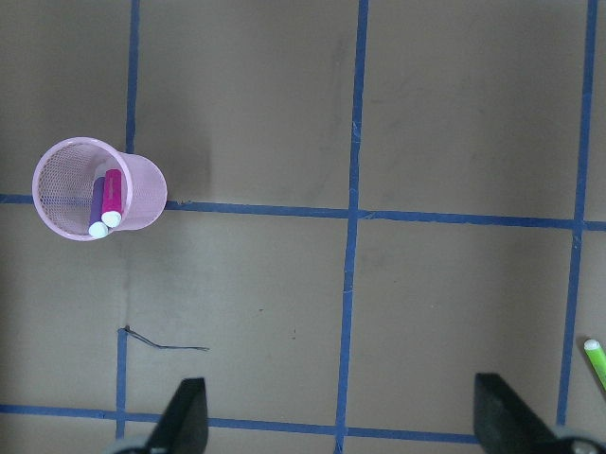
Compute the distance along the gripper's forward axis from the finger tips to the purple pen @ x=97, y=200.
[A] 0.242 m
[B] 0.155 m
[A] 0.242 m
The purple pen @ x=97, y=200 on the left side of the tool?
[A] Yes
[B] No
[A] Yes
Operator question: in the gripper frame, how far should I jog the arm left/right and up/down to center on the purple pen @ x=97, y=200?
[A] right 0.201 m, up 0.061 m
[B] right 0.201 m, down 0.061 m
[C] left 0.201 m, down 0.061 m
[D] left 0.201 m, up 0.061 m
[D] left 0.201 m, up 0.061 m
